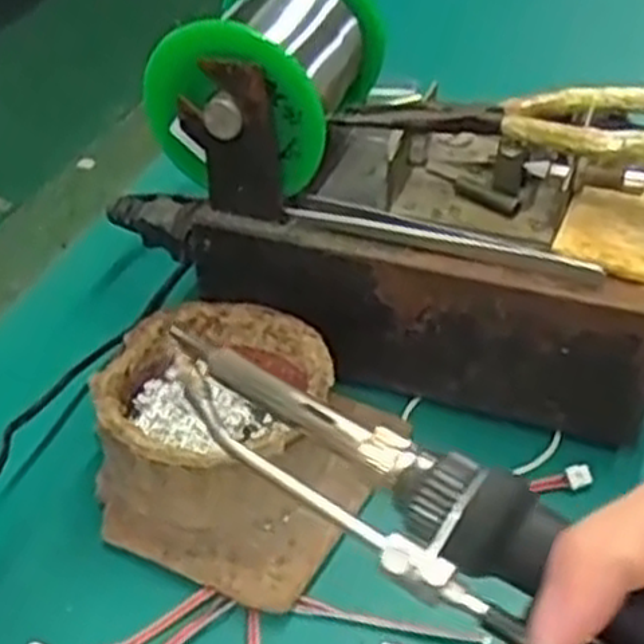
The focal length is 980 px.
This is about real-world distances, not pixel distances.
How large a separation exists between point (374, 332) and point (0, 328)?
0.180 m

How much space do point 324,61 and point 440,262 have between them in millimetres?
91

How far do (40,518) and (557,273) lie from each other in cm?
20.5

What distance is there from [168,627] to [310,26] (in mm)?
219

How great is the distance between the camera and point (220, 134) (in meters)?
0.352

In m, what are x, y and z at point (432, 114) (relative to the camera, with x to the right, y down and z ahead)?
(0.041, -0.077, 0.369)

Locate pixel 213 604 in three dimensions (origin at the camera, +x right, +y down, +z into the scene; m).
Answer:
(-0.036, 0.094, 0.320)

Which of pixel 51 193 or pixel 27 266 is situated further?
pixel 51 193

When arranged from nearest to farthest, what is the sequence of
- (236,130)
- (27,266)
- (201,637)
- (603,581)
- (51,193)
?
(603,581)
(201,637)
(236,130)
(27,266)
(51,193)

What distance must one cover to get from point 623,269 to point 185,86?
6.49 inches

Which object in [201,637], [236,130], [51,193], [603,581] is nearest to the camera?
[603,581]

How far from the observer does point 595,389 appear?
358mm

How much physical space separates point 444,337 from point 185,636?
14.2 centimetres

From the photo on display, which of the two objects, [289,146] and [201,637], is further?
[289,146]

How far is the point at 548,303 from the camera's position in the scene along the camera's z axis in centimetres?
34.2

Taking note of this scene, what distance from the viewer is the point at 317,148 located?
13.95 inches

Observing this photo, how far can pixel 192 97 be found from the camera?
1.153ft

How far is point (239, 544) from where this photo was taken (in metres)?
0.332

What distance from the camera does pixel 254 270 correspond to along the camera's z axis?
383mm

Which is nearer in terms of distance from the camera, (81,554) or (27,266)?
(81,554)

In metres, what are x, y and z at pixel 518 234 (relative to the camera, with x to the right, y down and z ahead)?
(0.072, -0.032, 0.364)

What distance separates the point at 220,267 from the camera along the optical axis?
0.388m

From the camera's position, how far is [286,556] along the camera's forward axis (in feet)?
1.082
